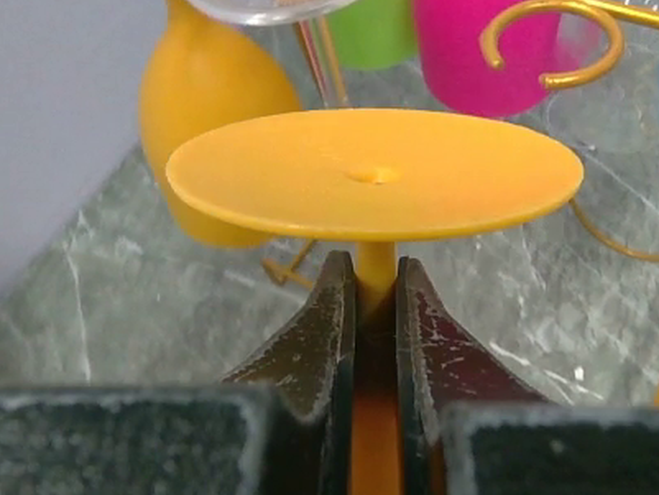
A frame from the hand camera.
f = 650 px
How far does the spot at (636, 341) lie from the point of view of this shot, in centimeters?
Approx. 43.5 cm

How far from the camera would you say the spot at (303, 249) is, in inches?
Approx. 21.0 in

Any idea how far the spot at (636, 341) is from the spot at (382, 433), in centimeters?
Approx. 37.7 cm

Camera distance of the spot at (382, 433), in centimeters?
Approx. 11.9 cm

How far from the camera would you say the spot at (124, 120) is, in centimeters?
Approx. 61.4 cm

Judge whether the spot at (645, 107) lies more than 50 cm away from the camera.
Nope

